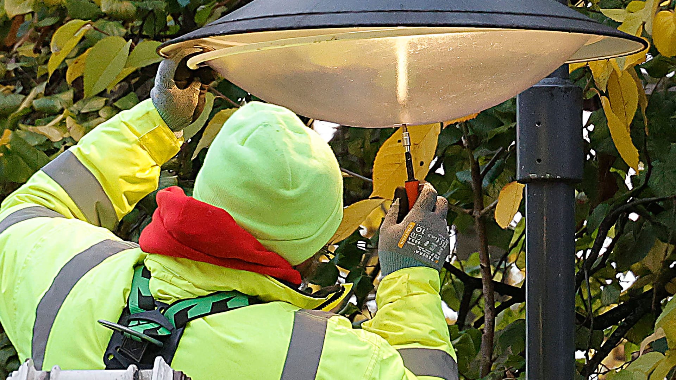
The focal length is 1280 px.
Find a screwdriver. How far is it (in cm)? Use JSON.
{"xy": [410, 173], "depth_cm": 196.9}
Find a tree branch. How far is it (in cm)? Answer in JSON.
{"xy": [482, 260], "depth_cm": 270.2}
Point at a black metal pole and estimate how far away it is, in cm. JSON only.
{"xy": [551, 219], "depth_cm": 199.2}
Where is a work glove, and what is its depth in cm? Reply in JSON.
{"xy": [415, 233], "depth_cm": 195.8}
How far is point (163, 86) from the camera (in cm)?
203.8
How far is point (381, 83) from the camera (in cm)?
176.3
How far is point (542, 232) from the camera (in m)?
1.997
